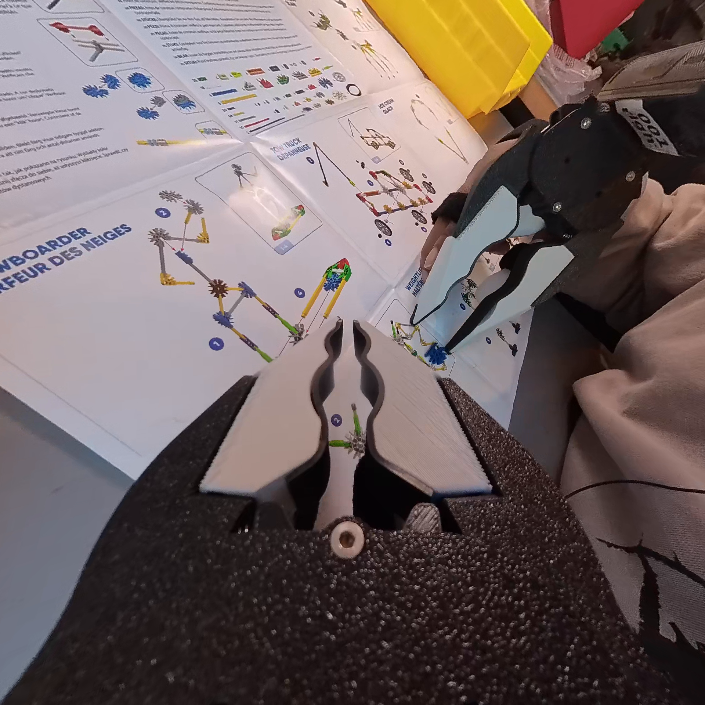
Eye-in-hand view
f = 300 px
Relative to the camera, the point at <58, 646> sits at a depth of 4.3cm.
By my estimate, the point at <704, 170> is 60.0cm from the camera.
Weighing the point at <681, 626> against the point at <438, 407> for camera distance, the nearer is the point at <438, 407>.
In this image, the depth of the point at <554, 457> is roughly 25.6cm.
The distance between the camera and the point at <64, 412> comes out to 11.2cm.
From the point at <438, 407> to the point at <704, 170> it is 94.3cm.
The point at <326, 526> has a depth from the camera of 14.3cm.
